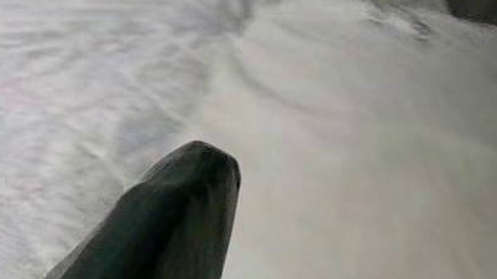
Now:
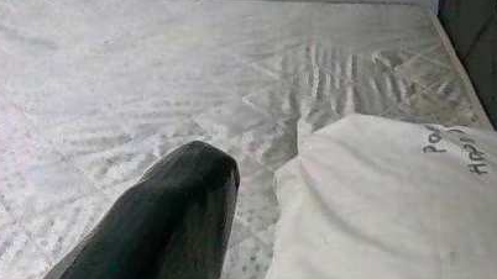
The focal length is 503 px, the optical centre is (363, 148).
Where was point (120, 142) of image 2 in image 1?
[45, 37]
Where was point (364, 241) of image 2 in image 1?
[282, 102]
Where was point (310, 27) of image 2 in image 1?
out of view
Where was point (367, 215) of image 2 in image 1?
[291, 80]
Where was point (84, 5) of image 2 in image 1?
out of view
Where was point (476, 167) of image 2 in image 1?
[422, 39]
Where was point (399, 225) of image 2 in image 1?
[325, 88]
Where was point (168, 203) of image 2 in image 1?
on the gripper
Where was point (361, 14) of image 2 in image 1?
out of view
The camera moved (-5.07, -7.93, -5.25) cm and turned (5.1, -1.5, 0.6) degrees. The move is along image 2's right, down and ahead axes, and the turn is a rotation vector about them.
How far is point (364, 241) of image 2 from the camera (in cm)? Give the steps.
Same point in image 1: (282, 102)
Lens distortion: small
With the camera's turn undone = (282, 102) rotated by (-5.1, 1.5, -0.6) degrees = (296, 148)
Disparity in y = 148 − 241 = -93 px
Pixels from centre = 148 − 148 = 0 px
Depth = (focal length × move down − pixels from centre × move ahead) / disparity = (503 × (-7.93) − 0 × (-5.25)) / (-93) = (-3988.79 − 0) / (-93) = -3988.79 / (-93) = 42.9 cm
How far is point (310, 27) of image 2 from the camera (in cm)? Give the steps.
Same point in image 1: out of view, so can't triangulate
Estimated depth ≈ 115.7 cm
